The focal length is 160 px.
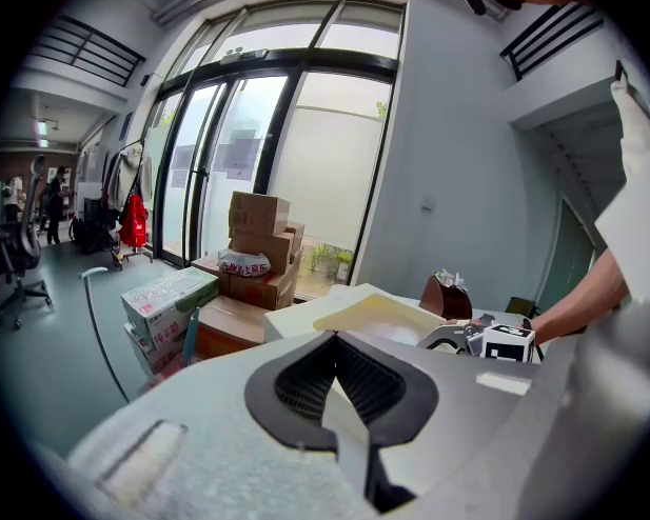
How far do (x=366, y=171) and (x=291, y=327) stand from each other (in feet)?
4.413

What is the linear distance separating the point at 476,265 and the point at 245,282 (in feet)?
5.238

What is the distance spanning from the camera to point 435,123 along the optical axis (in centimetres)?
78.9

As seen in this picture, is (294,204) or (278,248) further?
(294,204)

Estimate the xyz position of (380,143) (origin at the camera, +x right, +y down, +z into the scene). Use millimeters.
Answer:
(458, -965, 1090)

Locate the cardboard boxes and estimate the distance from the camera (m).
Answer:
(258, 216), 0.649 m

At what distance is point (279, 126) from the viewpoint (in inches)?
44.57

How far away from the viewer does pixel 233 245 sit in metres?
0.693

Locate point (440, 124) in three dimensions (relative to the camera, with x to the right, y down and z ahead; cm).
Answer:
(85.8, -100.4, 78.3)

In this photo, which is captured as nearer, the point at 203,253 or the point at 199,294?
the point at 199,294

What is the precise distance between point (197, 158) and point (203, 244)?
953 millimetres

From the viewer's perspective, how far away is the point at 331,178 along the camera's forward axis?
4.081ft

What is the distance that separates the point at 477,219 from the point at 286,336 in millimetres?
1478

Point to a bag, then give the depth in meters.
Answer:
[242,263], 0.622 meters

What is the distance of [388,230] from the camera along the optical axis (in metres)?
1.014

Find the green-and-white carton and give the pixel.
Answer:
(166, 301)

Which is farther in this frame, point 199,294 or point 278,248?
point 278,248

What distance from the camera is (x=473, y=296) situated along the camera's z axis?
1047 mm

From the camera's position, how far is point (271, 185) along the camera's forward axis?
51.07 inches

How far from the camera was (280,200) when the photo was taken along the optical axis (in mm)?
674
